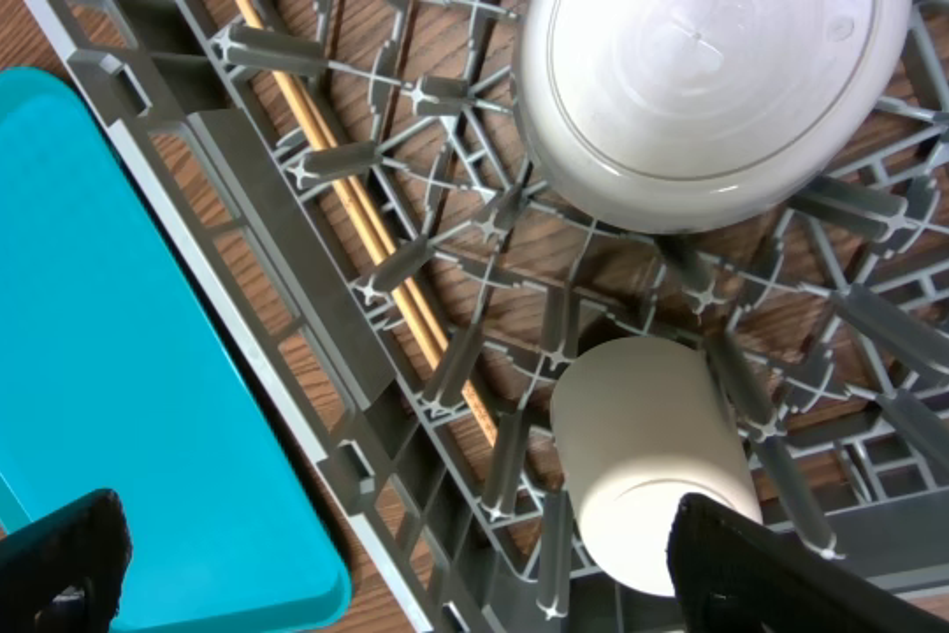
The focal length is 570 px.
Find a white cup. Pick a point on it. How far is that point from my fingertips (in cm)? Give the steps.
Where the fingertips would meet: at (394, 523), depth ≈ 9.5 cm
White cup: at (649, 442), depth ≈ 18.7 cm
Ahead = object depth - fingertip depth = 18.7 - 9.5 = 9.2 cm
Right of the fingertips ≈ 8.4 cm
Down from the fingertips ≈ 0.7 cm
Total distance = √(ahead² + right² + down²) = √(9.2² + 8.4² + 0.7²) = 12.5 cm
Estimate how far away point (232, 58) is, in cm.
21.0
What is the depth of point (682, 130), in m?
0.162
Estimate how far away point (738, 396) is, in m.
0.210
